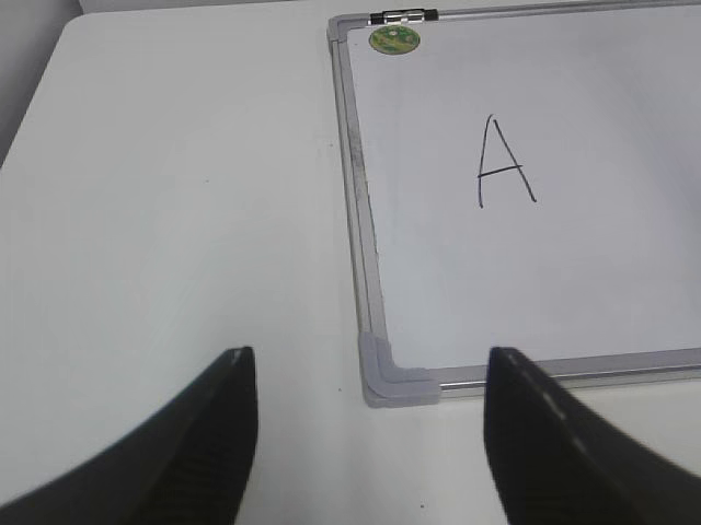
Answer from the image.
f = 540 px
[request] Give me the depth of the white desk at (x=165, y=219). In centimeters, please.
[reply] Roughly 45.9 centimeters.
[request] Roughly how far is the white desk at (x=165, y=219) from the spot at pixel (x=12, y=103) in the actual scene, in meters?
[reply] Roughly 0.270 meters.
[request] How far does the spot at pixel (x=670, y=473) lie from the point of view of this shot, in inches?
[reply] Roughly 2.8 inches.
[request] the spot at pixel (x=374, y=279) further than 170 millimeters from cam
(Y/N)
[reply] Y.
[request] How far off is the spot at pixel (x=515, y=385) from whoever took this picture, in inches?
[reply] Roughly 3.8 inches.
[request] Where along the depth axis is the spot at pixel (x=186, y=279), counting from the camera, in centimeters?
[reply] Roughly 41.9 centimeters.
